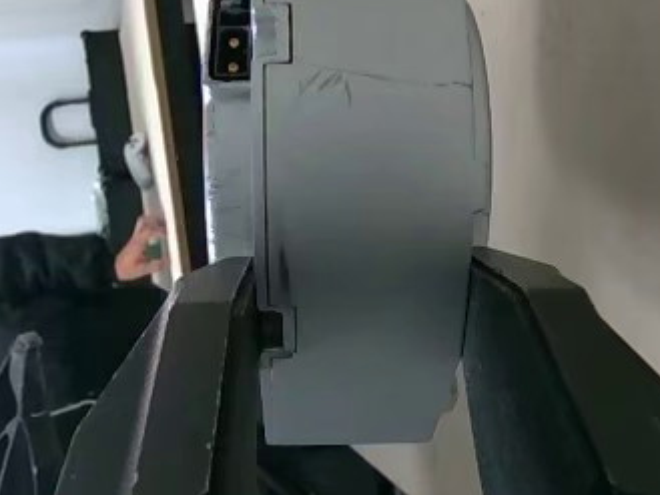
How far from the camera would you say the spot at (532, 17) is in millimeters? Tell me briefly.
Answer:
The camera depth at the spot at (532, 17) is 164 millimeters.
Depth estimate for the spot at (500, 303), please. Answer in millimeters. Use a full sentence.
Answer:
Measured from the camera, the spot at (500, 303) is 85 millimeters away.
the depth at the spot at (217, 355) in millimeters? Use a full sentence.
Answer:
Along the camera's viewing axis, the spot at (217, 355) is 73 millimeters out.
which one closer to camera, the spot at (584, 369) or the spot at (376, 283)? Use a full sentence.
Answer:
Between the spot at (584, 369) and the spot at (376, 283), the one more in the foreground is the spot at (584, 369).
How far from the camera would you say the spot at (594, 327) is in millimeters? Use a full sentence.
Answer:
The camera sees the spot at (594, 327) at a depth of 77 millimeters.
